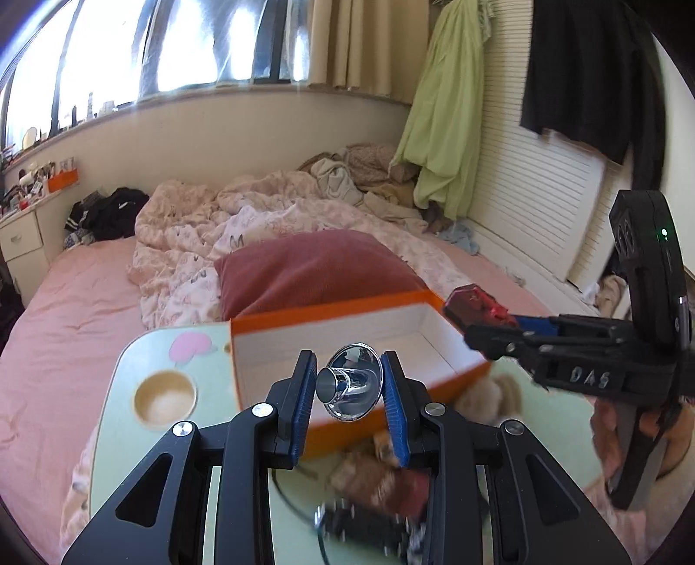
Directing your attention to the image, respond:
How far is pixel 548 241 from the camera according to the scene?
2.350 feet

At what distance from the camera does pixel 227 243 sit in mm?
579

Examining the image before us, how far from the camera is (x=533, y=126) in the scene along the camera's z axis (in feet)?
1.956

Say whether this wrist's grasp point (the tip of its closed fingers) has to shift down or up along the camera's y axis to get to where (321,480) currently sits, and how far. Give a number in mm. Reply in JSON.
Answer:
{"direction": "down", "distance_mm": 116}

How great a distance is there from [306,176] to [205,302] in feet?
2.884

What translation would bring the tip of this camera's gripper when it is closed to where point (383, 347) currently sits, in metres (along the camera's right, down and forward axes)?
(0.046, 0.032, 0.187)

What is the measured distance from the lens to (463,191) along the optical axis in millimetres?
956

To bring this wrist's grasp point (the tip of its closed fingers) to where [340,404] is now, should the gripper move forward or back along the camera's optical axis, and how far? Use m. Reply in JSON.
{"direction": "back", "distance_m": 0.028}

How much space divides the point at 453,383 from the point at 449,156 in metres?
0.951

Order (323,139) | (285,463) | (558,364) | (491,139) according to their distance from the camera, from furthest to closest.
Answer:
(323,139), (491,139), (558,364), (285,463)

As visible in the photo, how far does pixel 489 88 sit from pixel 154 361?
4.375 ft

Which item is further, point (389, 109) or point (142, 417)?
point (389, 109)

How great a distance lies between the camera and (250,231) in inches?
21.60

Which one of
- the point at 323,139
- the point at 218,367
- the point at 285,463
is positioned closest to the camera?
the point at 285,463

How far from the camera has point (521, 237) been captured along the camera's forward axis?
82.3cm

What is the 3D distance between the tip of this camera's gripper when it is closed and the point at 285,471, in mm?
131

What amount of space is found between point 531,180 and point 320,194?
0.869 meters

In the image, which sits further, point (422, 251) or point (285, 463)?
point (422, 251)

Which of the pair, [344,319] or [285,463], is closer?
[285,463]

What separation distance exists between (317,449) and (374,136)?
141.9cm

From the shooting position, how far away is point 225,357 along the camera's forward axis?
0.279m

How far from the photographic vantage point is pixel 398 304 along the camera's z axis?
319 mm

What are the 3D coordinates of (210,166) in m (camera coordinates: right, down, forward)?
(-0.637, -0.592, 1.041)

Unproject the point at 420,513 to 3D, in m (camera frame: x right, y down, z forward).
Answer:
(0.055, 0.163, 0.142)

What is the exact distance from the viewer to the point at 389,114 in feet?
3.891

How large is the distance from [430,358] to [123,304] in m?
0.753

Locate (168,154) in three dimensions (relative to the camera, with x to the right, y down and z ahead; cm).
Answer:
(-82.6, -64.2, 92.7)
